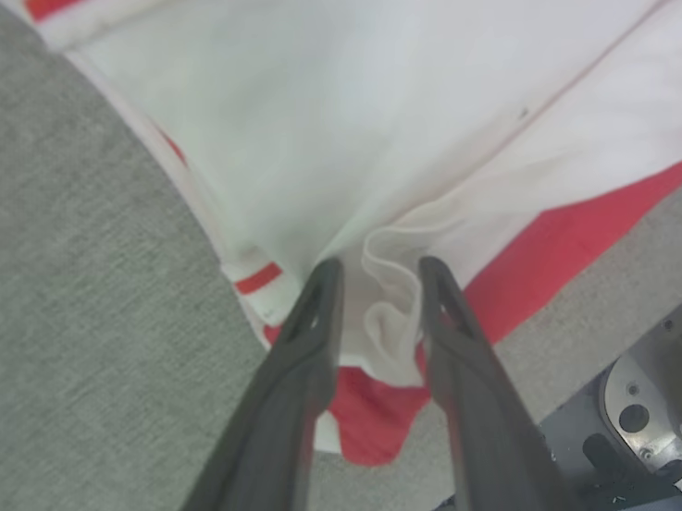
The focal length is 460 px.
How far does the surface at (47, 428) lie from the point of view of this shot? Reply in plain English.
Looks like 0.124 m.

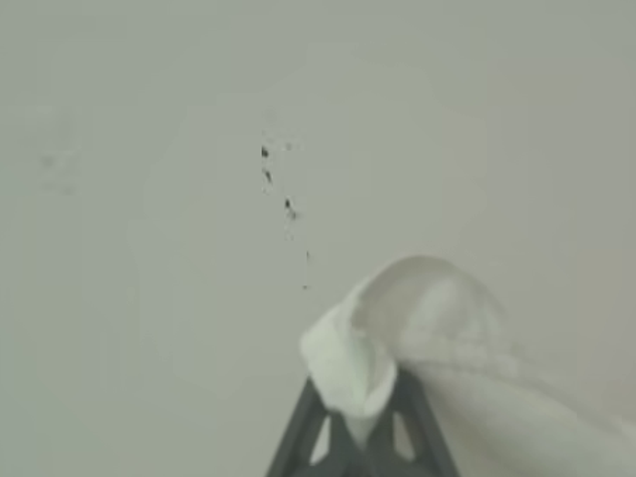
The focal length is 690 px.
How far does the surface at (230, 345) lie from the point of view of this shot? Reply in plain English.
Looks like 0.383 m.

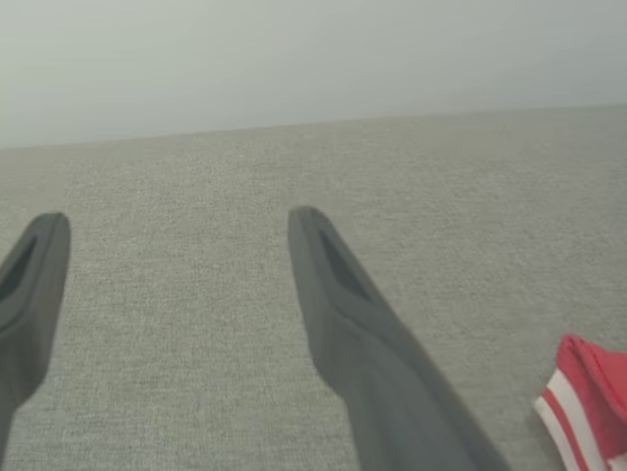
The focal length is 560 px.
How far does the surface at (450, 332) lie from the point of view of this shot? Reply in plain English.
Looks like 0.267 m.

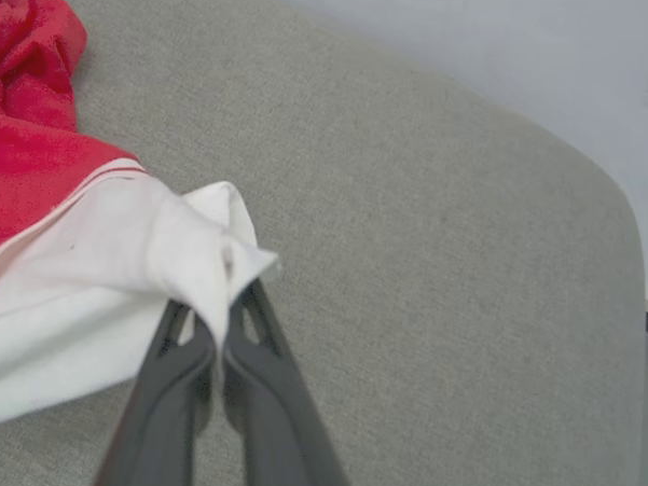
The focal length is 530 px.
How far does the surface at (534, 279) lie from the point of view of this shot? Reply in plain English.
Looks like 0.397 m.

